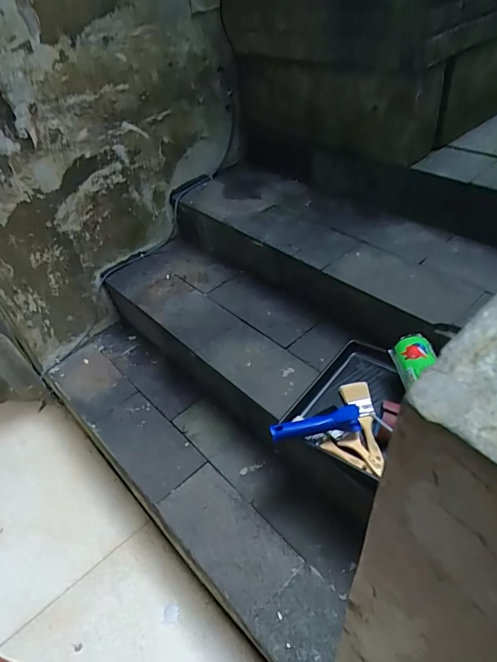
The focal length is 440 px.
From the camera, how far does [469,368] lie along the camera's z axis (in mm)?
147

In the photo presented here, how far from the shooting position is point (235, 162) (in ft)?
4.63

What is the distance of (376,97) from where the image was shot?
3.209ft

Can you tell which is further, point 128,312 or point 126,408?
point 128,312

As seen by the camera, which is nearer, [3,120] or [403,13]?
[403,13]

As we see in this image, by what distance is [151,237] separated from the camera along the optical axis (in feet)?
4.43

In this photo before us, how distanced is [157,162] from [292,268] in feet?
1.66

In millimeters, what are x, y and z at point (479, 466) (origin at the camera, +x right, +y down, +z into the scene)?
(69, 41, 130)

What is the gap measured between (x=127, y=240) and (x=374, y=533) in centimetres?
122.3

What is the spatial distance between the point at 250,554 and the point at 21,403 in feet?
3.18

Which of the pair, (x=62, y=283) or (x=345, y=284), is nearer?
(x=345, y=284)

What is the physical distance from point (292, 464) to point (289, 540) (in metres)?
0.15

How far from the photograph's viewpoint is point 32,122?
95.8 centimetres

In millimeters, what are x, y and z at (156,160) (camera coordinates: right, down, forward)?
(-257, -474, 1226)

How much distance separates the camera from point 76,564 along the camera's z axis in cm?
104.4

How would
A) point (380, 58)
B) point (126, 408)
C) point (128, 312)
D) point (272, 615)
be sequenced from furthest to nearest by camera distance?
point (128, 312), point (126, 408), point (380, 58), point (272, 615)

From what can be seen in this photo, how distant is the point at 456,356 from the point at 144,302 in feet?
3.63

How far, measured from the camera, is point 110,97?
1039 mm

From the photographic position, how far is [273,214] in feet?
3.91

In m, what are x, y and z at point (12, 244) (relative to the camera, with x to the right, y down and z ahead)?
(-0.561, -0.206, 1.043)

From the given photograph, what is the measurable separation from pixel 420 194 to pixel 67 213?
868mm

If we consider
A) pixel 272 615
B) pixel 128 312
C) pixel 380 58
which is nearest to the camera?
pixel 272 615

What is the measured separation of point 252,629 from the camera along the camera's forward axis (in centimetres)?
76.8
